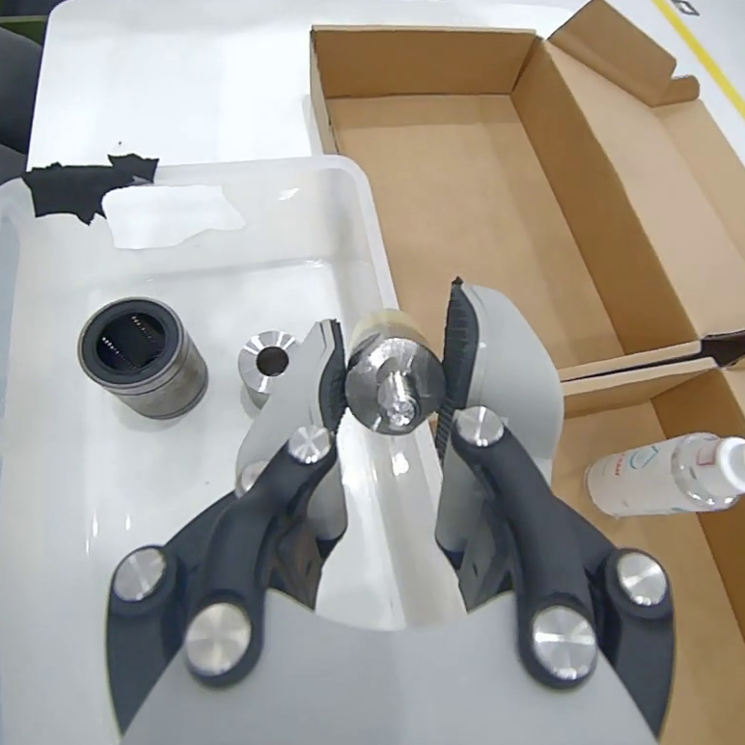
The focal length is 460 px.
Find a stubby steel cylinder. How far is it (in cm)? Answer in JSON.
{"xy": [388, 400], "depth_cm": 11.3}
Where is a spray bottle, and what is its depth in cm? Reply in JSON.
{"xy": [689, 474], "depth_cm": 23.0}
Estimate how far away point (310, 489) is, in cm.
8.3
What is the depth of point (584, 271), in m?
0.395
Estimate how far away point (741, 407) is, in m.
0.287
